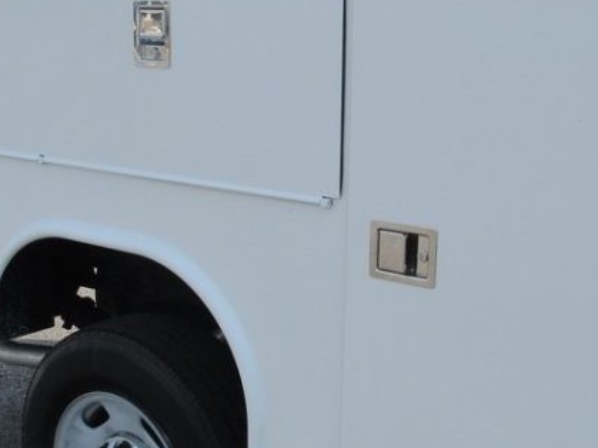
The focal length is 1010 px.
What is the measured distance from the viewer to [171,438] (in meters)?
2.77

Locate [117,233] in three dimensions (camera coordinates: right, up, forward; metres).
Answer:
(-0.51, -0.03, 2.89)

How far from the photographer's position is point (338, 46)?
7.55 ft

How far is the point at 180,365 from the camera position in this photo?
2.76 meters

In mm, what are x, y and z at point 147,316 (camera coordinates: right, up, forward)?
(-451, -275, 3028)

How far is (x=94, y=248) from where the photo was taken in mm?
3370

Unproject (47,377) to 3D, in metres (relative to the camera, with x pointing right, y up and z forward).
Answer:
(-0.76, -0.47, 3.10)

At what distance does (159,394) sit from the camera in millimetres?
2766

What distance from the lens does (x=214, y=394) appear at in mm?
2742

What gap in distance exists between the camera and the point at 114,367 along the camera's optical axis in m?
2.88

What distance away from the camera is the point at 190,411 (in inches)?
107

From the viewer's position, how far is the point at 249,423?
104 inches
